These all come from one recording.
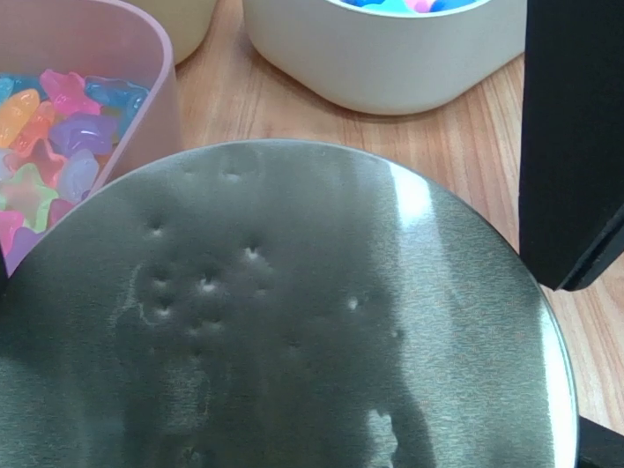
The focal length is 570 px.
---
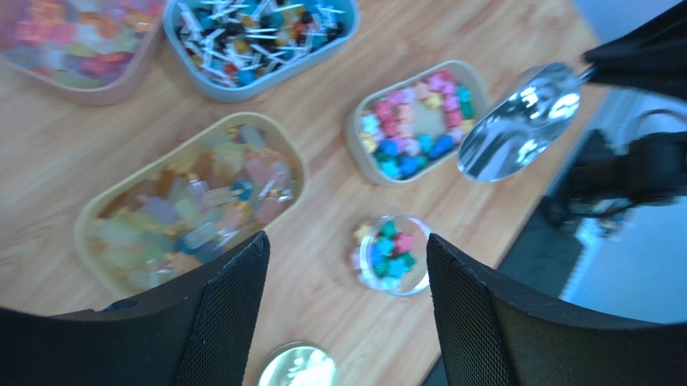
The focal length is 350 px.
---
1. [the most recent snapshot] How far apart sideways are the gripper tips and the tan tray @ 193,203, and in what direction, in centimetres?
Just about 14.1 cm left.
